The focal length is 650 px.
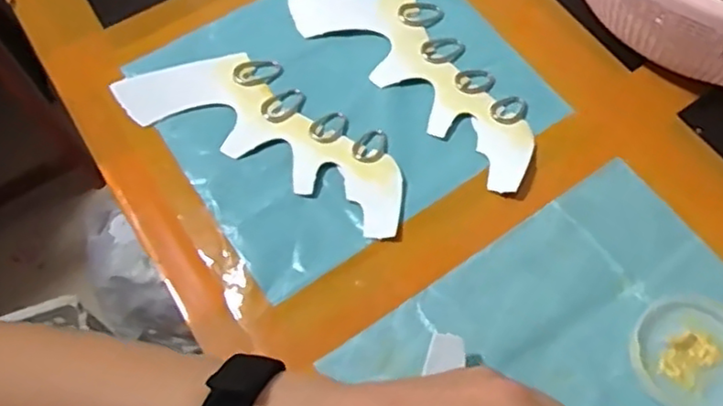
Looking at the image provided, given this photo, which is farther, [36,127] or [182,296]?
[36,127]

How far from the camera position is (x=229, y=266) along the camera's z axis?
1.338 feet

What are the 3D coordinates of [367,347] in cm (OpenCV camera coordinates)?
(0.3, 8.4, 37.8)

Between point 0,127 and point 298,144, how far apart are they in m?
0.838

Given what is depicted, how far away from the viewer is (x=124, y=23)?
494 mm

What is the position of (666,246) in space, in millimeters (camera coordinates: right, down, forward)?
(185, 26, 398)

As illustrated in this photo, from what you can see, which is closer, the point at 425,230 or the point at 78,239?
the point at 425,230

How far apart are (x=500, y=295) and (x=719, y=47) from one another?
0.229 metres

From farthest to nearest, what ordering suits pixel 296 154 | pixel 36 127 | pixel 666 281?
pixel 36 127 > pixel 296 154 > pixel 666 281

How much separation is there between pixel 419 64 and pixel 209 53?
0.505 feet

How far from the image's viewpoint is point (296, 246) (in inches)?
16.04

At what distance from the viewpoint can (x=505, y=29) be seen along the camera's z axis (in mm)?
484

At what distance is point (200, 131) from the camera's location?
44.7cm

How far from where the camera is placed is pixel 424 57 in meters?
0.468

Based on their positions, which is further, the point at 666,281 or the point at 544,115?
the point at 544,115

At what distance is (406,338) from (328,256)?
2.76 inches

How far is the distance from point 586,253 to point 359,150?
0.157m

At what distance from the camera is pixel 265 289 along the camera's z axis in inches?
15.53

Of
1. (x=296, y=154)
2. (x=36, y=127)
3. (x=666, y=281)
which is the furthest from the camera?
(x=36, y=127)

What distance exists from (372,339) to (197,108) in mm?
204

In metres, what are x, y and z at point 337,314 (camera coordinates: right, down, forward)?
(-0.014, 0.066, 0.387)

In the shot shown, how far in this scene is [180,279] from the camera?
0.409m

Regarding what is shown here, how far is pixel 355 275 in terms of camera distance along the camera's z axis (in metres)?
0.397
